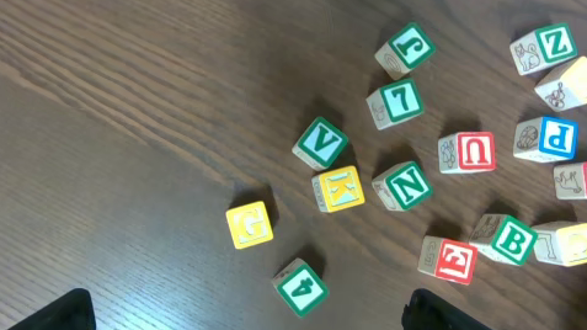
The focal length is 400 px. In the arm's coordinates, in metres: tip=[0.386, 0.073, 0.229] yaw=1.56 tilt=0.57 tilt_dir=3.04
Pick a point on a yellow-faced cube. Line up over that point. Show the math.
Yellow-faced cube: pixel (247, 222)
Where the gripper would land: (227, 244)
Error right in the picture ≈ 0.014 m
Error up in the picture ≈ 0.019 m
Picture right, in the arm's axes = (cos(yaw), sin(yaw)) = (cos(1.56), sin(1.56)) = (0.011, 1.000)
Picture up, in the arm's axes = (-sin(yaw), cos(yaw)) = (-1.000, 0.011)
Move = error right × picture right + error up × picture up = 0.014 × (0.011, 1.000) + 0.019 × (-1.000, 0.011) = (-0.019, 0.014) m
New position = tip + move = (0.386, 0.073) + (-0.019, 0.014) = (0.367, 0.087) m
Distance to move = √((-0.019)² + 0.014²) = 0.024 m
Lined up already (within 0.02 m)? 0.024 ≥ 0.02, so no
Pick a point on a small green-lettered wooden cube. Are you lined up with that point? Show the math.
Small green-lettered wooden cube: pixel (299, 286)
Where the gripper would land: (227, 244)
Error right in the picture ≈ 0.053 m
Error up in the picture ≈ -0.028 m
Picture right, in the arm's axes = (cos(yaw), sin(yaw)) = (cos(1.56), sin(1.56)) = (0.011, 1.000)
Picture up, in the arm's axes = (-sin(yaw), cos(yaw)) = (-1.000, 0.011)
Move = error right × picture right + error up × picture up = 0.053 × (0.011, 1.000) + (-0.028) × (-1.000, 0.011) = (0.029, 0.053) m
New position = tip + move = (0.386, 0.073) + (0.029, 0.053) = (0.415, 0.126) m
Distance to move = √(0.029² + 0.053²) = 0.060 m
Lined up (within 0.02 m)? 0.060 ≥ 0.02, so no
